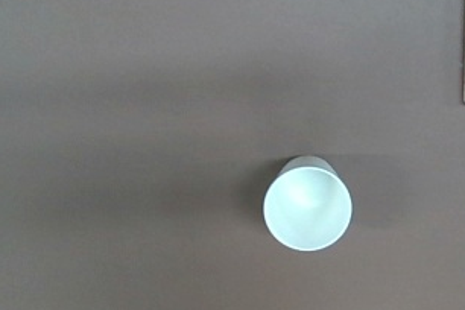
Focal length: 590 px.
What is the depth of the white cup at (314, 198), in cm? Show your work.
True size ≈ 7.8 cm
Endpoints: (276, 238), (337, 176)
Size in pixels = √((337 - 276)² + (238 - 176)²) = 87 px
Depth = focal length · true size / size in pixels = 590 · 7.8 / 87 = 52.9 cm
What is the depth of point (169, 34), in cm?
54.5
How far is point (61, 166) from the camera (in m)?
0.578
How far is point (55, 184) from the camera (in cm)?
58.3
